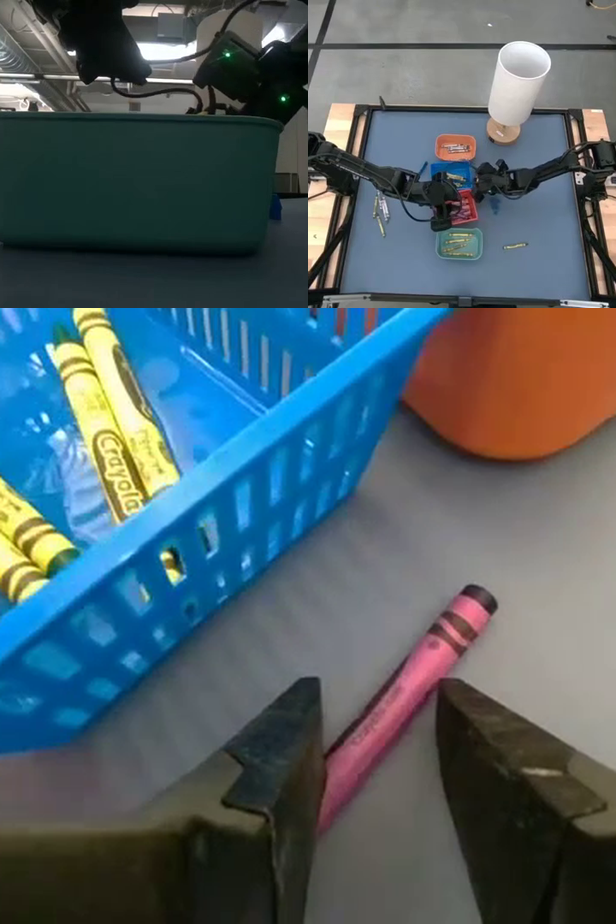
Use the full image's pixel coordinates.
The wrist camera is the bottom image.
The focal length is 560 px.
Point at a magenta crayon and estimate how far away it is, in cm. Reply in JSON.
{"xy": [407, 678], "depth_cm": 10.2}
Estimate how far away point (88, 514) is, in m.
0.120
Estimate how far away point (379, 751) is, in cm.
9.8
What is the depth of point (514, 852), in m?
0.074
